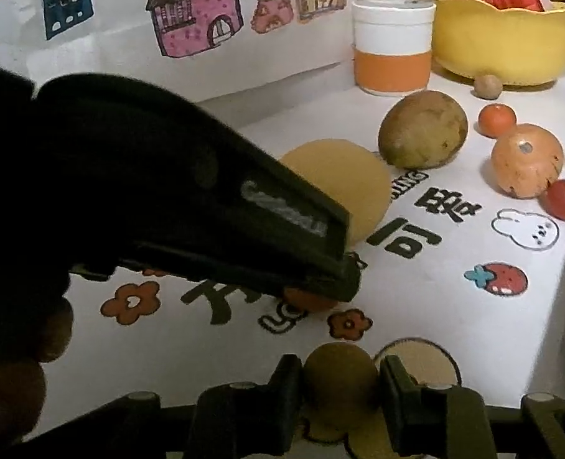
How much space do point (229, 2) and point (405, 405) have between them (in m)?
0.333

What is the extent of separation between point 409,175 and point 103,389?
228mm

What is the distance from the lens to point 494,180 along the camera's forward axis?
0.290 m

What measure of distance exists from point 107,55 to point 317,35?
0.207m

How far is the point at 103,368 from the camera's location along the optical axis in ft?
0.608

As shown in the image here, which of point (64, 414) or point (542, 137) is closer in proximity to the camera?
point (64, 414)

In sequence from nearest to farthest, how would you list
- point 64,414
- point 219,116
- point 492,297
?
point 64,414, point 492,297, point 219,116

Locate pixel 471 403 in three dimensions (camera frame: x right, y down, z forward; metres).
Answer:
(0.036, 0.034, 0.080)

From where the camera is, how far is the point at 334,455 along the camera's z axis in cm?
14.3

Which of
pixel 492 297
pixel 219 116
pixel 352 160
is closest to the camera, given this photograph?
pixel 492 297

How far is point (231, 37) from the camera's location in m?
0.350

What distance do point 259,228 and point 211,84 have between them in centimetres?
29.3

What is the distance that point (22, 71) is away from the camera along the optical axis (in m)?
0.262

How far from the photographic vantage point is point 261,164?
0.084 meters

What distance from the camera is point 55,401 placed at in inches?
6.73

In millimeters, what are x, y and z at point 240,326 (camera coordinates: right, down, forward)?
(-19, 42, 201)

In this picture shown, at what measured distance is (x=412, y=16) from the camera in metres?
0.393

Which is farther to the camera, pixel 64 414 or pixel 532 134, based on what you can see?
pixel 532 134

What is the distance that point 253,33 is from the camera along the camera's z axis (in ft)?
1.182

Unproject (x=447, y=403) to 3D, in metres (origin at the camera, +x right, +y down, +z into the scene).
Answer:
(0.032, 0.035, 0.085)

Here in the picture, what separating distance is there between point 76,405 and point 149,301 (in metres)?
0.066

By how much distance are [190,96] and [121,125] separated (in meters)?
0.296

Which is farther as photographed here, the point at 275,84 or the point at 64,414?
the point at 275,84
